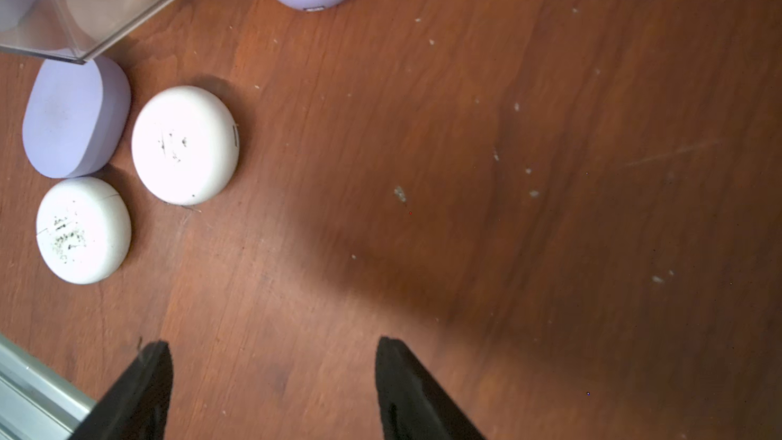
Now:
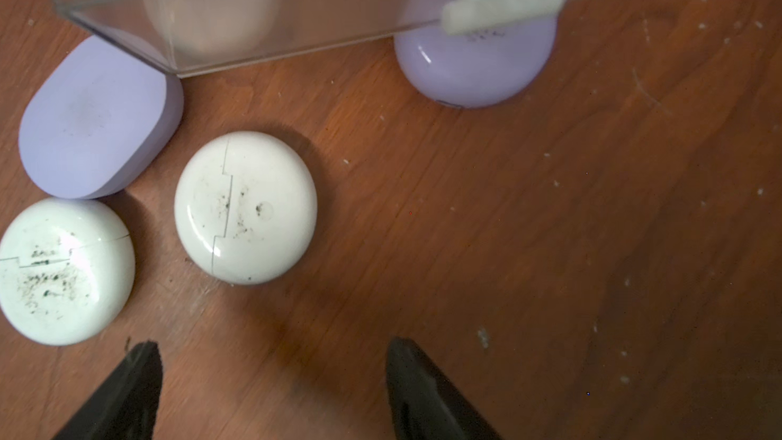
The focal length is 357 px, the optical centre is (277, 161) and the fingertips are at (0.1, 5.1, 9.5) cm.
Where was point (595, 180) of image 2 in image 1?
[466, 26]
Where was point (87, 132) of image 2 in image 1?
[60, 126]
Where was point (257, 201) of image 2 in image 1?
[181, 136]
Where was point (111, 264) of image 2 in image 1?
[106, 215]
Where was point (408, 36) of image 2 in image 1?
out of view
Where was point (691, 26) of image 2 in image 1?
out of view
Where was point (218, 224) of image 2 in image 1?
[162, 163]
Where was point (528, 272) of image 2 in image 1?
[425, 127]
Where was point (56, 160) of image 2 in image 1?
[48, 152]
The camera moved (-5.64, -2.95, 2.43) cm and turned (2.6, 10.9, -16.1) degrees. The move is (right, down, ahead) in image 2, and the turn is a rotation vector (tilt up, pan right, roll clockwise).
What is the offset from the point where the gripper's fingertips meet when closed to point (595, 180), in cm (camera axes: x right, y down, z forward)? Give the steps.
Match in image 1: (466, 26)
Lens distortion: small
Without the rotation = (466, 26) rotated by (-2.6, -10.9, 16.1) degrees = (409, 97)
Parallax in x = 409 - 595 = -186 px
Pixels from centre = 409 - 277 = 132 px
Depth = (focal length * move right - pixels from centre * move ahead) / parallax = (357 * (-5.64) - 132 * 2.43) / (-186) = (-2013.48 - 320.76) / (-186) = -2334.24 / (-186) = 12.5 cm
Right of the camera = (x - centre x) * depth / focal length = (595 - 277) * 12.5 / 357 = 11.1 cm
Down from the camera = (y - centre y) * depth / focal length = (180 - 161) * 12.5 / 357 = 0.7 cm
Offset = (right, down, depth) - fingertips = (11.1, 0.7, 12.5) - (0.1, 5.1, 9.5) = (11.0, -4.4, 3.0) cm
Would closing now pinch that exact spot? no
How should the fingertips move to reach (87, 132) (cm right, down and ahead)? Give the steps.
Match in image 1: (60, 126)
Lens distortion: small
Without the rotation = (60, 126) rotated by (-2.6, -10.9, 16.1) degrees = (-24, 61)
Parallax in x = -24 - 87 = -111 px
Pixels from centre = -24 - 277 = -301 px
Depth = (focal length * move right - pixels from centre * move ahead) / parallax = (357 * (-5.64) - (-301) * 2.43) / (-111) = (-2013.48 - (-731.43)) / (-111) = -1282.05 / (-111) = 11.5 cm
Right of the camera = (x - centre x) * depth / focal length = (87 - 277) * 11.5 / 357 = -6.1 cm
Down from the camera = (y - centre y) * depth / focal length = (132 - 161) * 11.5 / 357 = -0.9 cm
Offset = (right, down, depth) - fingertips = (-6.1, -0.9, 11.5) - (0.1, 5.1, 9.5) = (-6.2, -6.0, 2.0) cm
Would closing now pinch that exact spot? no
